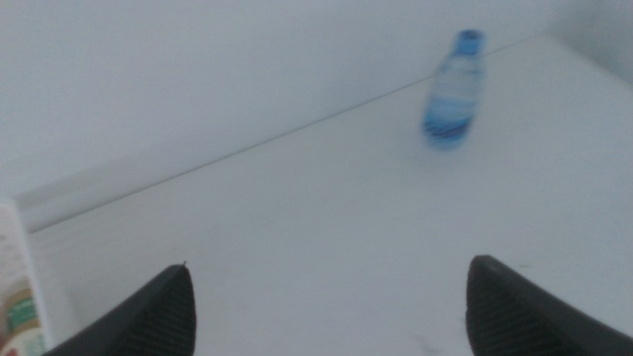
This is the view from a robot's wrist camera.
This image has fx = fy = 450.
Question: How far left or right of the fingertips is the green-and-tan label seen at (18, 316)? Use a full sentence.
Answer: The lateral shift required before the jaws line up with the green-and-tan label seen at (18, 316) is 12 in to the left.

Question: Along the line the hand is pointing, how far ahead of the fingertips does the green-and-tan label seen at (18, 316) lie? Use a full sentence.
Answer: Projected onto the approach axis, the distance from the fingertips to the green-and-tan label seen at (18, 316) comes to 10 in.

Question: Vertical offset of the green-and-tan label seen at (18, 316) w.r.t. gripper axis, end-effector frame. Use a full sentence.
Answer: Relative to where the jaws point in the wrist view, the green-and-tan label seen at (18, 316) is 9 in down.

